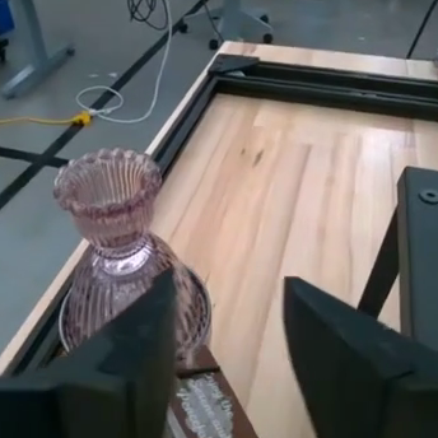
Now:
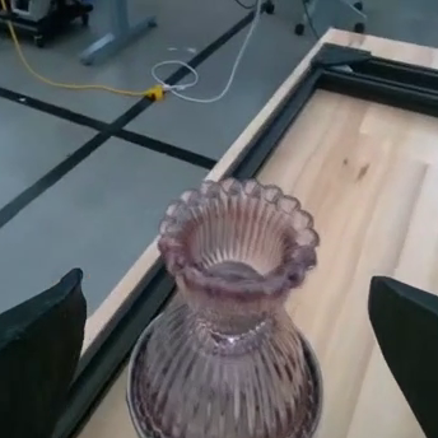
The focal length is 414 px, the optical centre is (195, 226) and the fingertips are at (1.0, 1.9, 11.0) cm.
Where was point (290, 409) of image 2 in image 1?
[188, 315]
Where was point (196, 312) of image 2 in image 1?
[92, 244]
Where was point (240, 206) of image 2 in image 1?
[111, 166]
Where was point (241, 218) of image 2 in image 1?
[113, 174]
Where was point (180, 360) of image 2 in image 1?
[92, 288]
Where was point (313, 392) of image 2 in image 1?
[204, 304]
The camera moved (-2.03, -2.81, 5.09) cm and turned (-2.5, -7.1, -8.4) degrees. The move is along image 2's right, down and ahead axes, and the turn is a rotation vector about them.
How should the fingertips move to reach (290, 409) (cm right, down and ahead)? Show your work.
Same point in image 1: (188, 315)
Lens distortion: small
Without the rotation = (188, 315) rotated by (2.5, 7.1, 8.4) degrees = (228, 298)
Parallax in y = 298 - 409 = -111 px
Pixels from centre = 298 - 226 = 72 px
Depth = (focal length * move down - pixels from centre * move ahead) / parallax = (414 * (-2.81) - 72 * 5.09) / (-111) = (-1163.34 - 366.48) / (-111) = -1529.82 / (-111) = 13.8 cm
Right of the camera = (x - centre x) * depth / focal length = (290 - 195) * 13.8 / 414 = 3.2 cm
Down from the camera = (y - centre y) * depth / focal length = (409 - 226) * 13.8 / 414 = 6.1 cm
From the fingertips = (right, down, depth) - fingertips = (3.2, 6.1, 13.8) - (1.0, 1.9, 11.0) = (2.2, 4.2, 2.8) cm
Between the fingers? no
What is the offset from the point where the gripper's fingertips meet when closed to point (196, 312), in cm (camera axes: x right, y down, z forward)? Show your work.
Same point in image 1: (92, 244)
Lens distortion: small
Without the rotation = (92, 244) rotated by (2.5, 7.1, 8.4) degrees = (145, 215)
Parallax in y = 215 - 312 = -97 px
Pixels from centre = 215 - 226 = -11 px
Depth = (focal length * move down - pixels from centre * move ahead) / parallax = (414 * (-2.81) - (-11) * 5.09) / (-97) = (-1163.34 - (-55.99)) / (-97) = -1107.35 / (-97) = 11.4 cm
Right of the camera = (x - centre x) * depth / focal length = (196 - 195) * 11.4 / 414 = 0.0 cm
Down from the camera = (y - centre y) * depth / focal length = (312 - 226) * 11.4 / 414 = 2.4 cm
From the fingertips = (right, down, depth) - fingertips = (0.0, 2.4, 11.4) - (1.0, 1.9, 11.0) = (-1.0, 0.5, 0.4) cm
Between the fingers? yes
